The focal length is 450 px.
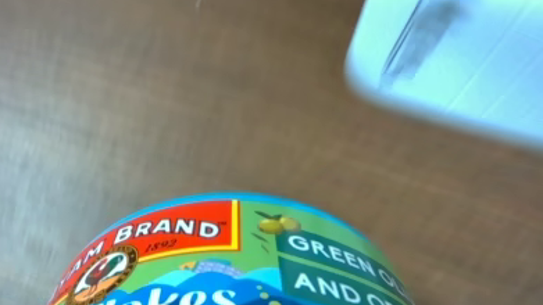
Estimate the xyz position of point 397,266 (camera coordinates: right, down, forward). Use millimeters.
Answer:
(39, 36, 143)

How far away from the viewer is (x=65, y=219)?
0.143 metres

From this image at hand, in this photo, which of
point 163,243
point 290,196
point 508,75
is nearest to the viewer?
point 163,243

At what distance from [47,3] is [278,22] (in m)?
0.088

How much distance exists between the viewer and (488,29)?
0.381 feet

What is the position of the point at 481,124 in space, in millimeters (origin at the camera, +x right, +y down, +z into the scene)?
(67, -9, 151)

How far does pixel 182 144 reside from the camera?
153 mm

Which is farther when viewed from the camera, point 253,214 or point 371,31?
point 371,31

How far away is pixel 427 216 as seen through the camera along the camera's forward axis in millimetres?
148

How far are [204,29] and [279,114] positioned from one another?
1.70 inches

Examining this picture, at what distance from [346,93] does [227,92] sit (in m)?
0.042

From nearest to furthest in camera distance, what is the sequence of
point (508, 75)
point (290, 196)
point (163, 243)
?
point (163, 243) < point (508, 75) < point (290, 196)

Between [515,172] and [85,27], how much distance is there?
0.160 meters

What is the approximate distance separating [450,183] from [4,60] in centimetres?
16.4

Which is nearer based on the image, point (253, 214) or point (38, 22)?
point (253, 214)

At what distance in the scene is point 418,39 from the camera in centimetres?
12.5

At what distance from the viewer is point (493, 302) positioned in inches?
5.53

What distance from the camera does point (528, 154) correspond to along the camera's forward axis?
6.16 inches

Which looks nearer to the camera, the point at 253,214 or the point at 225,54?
the point at 253,214

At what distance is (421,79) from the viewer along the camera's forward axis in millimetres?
139

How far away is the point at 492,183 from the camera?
6.02 inches

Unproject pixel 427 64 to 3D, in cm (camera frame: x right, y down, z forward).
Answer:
(4.3, -2.4, 13.2)

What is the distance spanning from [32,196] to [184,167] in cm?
5.2
